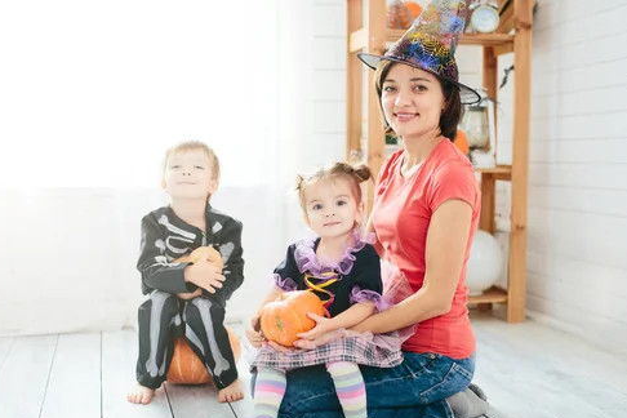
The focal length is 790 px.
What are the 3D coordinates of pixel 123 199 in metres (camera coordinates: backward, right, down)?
(-3.33, -0.80, -0.04)

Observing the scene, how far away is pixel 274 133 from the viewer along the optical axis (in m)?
3.48

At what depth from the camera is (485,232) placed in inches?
139

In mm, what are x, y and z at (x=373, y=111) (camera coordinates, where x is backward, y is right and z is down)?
(-3188, 241, -391)

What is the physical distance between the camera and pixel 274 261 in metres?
3.55

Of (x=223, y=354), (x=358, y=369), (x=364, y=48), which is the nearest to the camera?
(x=358, y=369)

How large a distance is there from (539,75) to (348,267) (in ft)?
6.10

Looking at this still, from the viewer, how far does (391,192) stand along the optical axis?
2.37 metres

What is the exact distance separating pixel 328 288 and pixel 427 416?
440 mm

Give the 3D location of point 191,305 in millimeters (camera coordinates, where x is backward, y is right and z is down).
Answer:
(-2449, -377, 297)

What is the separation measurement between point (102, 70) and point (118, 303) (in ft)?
3.27

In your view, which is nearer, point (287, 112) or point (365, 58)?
point (365, 58)

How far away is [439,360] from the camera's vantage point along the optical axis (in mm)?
2175

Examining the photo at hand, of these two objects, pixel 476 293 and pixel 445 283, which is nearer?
pixel 445 283

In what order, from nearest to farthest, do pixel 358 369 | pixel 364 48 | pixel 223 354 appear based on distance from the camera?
pixel 358 369
pixel 223 354
pixel 364 48

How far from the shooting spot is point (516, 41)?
3.38m

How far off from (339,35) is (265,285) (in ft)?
3.96

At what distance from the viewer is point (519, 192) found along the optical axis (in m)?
3.43

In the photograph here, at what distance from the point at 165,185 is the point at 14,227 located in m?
1.13

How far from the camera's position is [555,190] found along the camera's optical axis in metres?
3.45

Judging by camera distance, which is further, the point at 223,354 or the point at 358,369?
the point at 223,354

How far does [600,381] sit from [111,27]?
7.63ft

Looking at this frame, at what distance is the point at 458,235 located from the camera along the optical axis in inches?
82.2
